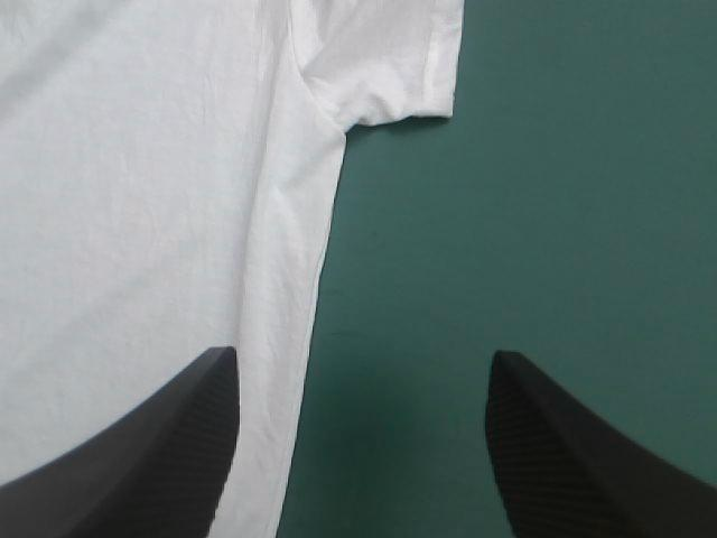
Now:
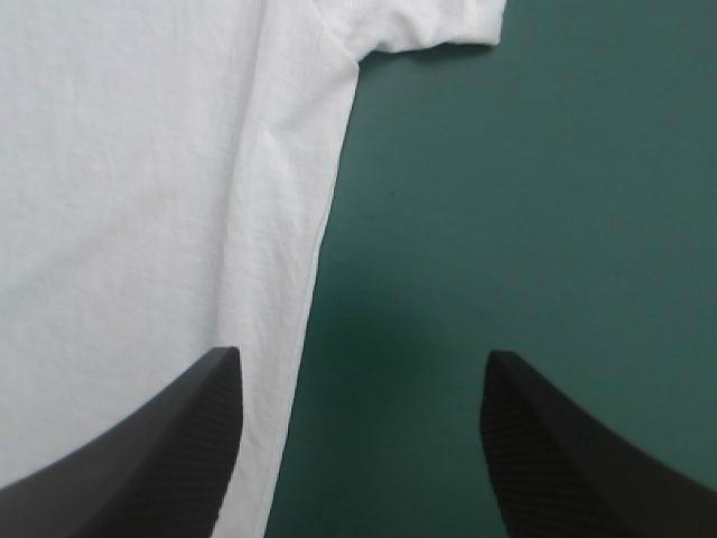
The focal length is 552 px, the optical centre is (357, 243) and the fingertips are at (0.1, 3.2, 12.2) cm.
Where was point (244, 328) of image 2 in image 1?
[260, 345]
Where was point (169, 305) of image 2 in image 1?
[200, 329]
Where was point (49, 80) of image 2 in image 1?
[107, 157]
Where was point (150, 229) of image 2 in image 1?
[185, 268]
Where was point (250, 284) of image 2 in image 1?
[264, 308]
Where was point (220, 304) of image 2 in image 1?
[240, 325]
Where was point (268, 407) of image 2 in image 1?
[281, 408]
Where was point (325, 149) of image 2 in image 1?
[321, 200]
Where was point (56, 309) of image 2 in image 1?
[110, 337]
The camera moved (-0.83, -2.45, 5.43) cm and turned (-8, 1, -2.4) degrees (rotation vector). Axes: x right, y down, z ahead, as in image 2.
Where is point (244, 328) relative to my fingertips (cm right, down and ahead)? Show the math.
In image 1: (260, 345)
Lens distortion: small
Corrected for the turn = (260, 345) rotated by (8, -1, 2.4) degrees = (249, 263)
Shift in y = 263 - 328 = -65 px
Pixels from centre = 263 - 243 = 20 px
Depth = (focal length * move down - pixels from centre * move ahead) / shift = (552 * (-2.45) - 20 * 5.43) / (-65) = (-1352.4 - 108.6) / (-65) = -1461 / (-65) = 22.5 cm
Right of the camera = (x - centre x) * depth / focal length = (244 - 357) * 22.5 / 552 = -4.6 cm
Down from the camera = (y - centre y) * depth / focal length = (328 - 243) * 22.5 / 552 = 3.5 cm
From the fingertips = (right, down, depth) - fingertips = (-4.6, 3.5, 22.5) - (0.1, 3.2, 12.2) = (-4.7, 0.3, 10.3) cm
Between the fingers? no
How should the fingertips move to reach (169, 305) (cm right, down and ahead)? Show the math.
In image 1: (200, 329)
Lens distortion: small
Corrected for the turn = (200, 329) rotated by (8, -1, 2.4) degrees = (189, 245)
Shift in y = 245 - 305 = -60 px
Pixels from centre = 245 - 243 = 2 px
Depth = (focal length * move down - pixels from centre * move ahead) / shift = (552 * (-2.45) - 2 * 5.43) / (-60) = (-1352.4 - 10.86) / (-60) = -1363.26 / (-60) = 22.7 cm
Right of the camera = (x - centre x) * depth / focal length = (169 - 357) * 22.7 / 552 = -7.7 cm
Down from the camera = (y - centre y) * depth / focal length = (305 - 243) * 22.7 / 552 = 2.5 cm
From the fingertips = (right, down, depth) - fingertips = (-7.7, 2.5, 22.7) - (0.1, 3.2, 12.2) = (-7.8, -0.7, 10.5) cm
Between the fingers? no
